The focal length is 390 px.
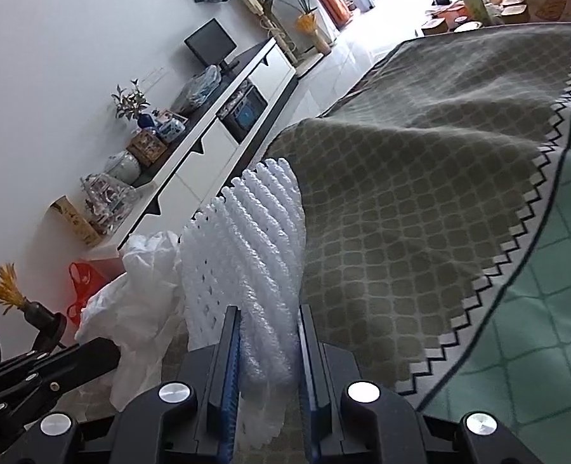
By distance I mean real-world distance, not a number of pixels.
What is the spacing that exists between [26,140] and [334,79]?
1875mm

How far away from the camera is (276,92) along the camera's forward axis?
2465 mm

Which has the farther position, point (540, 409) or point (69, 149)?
point (69, 149)

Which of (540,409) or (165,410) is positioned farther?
(540,409)

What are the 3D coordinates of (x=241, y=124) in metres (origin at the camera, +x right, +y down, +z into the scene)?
(-0.246, -0.604, 2.137)

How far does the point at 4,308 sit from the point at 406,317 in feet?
5.46

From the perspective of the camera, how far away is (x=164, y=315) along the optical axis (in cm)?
20.1

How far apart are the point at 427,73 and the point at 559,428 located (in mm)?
275

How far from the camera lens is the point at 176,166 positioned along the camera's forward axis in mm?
1776

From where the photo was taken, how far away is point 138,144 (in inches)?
72.69

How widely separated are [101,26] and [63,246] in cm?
128.6

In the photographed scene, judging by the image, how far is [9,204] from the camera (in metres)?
1.42

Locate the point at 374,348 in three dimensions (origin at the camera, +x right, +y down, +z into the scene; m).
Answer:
(0.036, 0.047, 0.151)

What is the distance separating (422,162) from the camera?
21.1cm

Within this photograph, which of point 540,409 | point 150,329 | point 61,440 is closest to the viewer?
point 61,440

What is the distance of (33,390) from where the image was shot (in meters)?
0.16

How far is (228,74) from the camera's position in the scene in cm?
235.8

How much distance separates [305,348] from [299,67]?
2.97 m

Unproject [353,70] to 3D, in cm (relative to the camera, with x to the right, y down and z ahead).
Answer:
(44.7, -104.4, 235.7)

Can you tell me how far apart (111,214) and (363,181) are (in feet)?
5.36

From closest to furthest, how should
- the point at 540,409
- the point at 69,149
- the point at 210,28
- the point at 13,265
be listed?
the point at 540,409 → the point at 13,265 → the point at 69,149 → the point at 210,28

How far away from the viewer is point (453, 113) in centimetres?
22.2

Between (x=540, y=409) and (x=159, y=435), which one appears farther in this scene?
(x=540, y=409)
